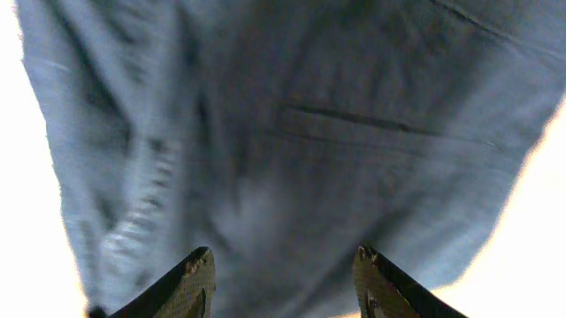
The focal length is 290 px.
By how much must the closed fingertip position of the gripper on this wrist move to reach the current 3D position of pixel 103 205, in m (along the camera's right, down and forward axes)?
(-0.087, -0.011, 0.043)

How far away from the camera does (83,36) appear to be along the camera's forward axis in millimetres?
108

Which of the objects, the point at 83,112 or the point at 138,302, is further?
the point at 83,112

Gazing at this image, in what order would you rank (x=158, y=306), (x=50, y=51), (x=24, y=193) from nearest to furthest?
(x=158, y=306)
(x=50, y=51)
(x=24, y=193)

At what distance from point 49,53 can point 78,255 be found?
4.11 inches

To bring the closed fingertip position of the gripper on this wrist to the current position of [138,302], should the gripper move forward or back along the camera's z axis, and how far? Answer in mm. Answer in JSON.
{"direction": "back", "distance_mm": 36}

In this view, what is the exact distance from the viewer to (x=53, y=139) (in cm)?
12.1

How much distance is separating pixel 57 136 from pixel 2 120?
0.02 meters

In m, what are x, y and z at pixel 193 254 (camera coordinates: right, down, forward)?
(-0.027, 0.028, 0.084)

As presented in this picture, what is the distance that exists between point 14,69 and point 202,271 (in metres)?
0.11

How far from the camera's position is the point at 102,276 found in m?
0.16

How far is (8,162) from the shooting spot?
0.400 ft

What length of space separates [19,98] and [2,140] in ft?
0.07

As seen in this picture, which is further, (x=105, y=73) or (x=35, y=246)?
(x=35, y=246)

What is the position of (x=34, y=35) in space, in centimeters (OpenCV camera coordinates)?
(-9.0, -4.5, 10.2)

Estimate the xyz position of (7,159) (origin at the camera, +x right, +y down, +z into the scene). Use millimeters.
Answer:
(-118, 0, 121)

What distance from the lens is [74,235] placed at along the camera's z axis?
145 millimetres

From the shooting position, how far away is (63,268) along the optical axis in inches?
6.07

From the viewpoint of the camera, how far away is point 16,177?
126 millimetres

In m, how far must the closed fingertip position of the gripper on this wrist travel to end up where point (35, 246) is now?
0.13

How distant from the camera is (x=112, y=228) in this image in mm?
144

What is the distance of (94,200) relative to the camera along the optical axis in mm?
137

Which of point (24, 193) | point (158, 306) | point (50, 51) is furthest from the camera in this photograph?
point (24, 193)

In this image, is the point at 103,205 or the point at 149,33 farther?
the point at 103,205
